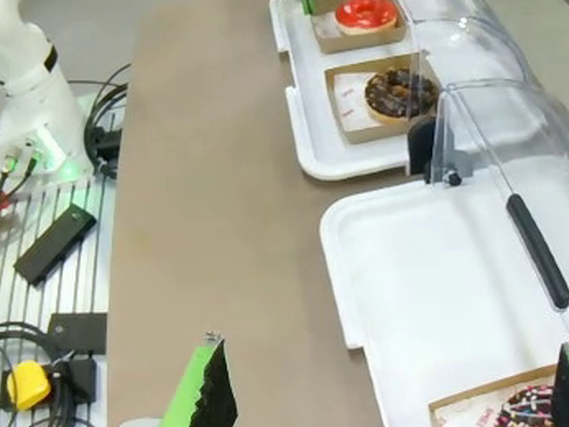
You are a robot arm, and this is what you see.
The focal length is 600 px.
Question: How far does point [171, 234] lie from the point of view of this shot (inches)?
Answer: 27.7 inches

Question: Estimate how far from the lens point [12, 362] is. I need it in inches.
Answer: 31.0 inches

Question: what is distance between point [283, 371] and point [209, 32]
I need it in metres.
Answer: 0.623 metres

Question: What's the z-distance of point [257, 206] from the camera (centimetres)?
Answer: 70.4 centimetres

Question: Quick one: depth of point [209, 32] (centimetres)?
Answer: 97.0 centimetres

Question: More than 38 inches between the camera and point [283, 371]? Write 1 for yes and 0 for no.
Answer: 0

